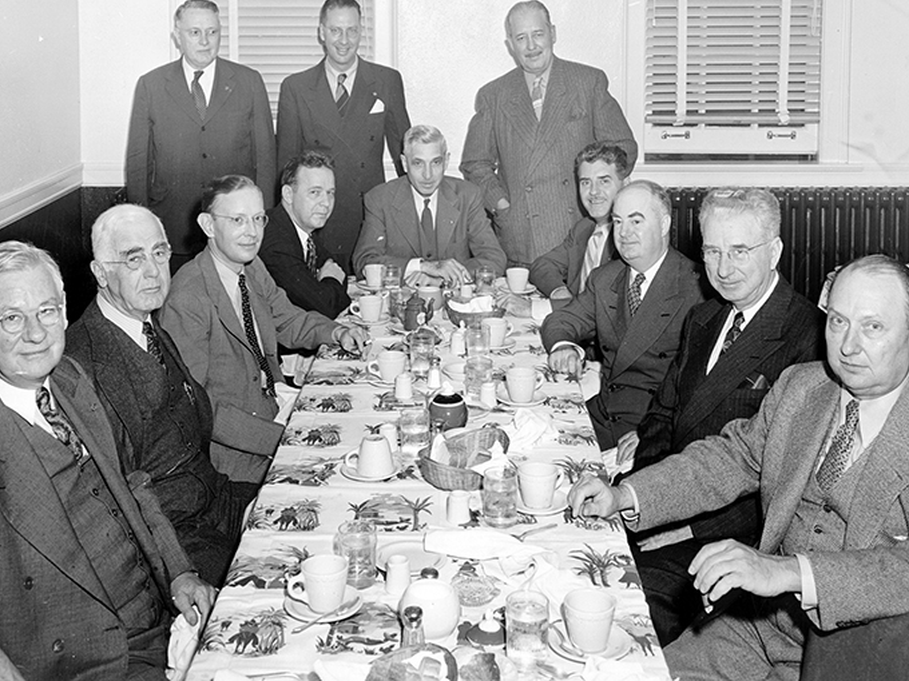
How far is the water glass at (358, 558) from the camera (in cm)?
247.1
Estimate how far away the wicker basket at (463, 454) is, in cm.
311.7
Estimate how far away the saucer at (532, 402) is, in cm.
381.6
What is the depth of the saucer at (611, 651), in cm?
218.4
